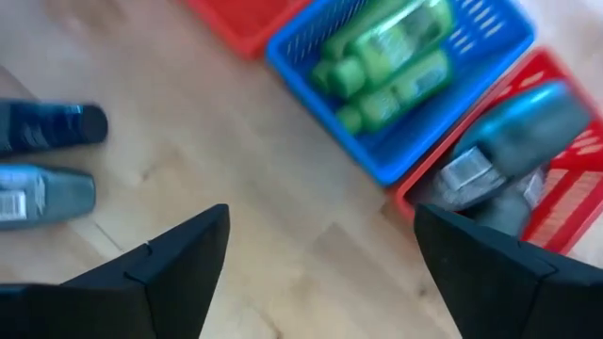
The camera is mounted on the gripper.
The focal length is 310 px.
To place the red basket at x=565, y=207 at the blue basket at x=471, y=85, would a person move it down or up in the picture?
Up

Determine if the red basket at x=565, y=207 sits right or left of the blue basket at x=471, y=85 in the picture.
Right

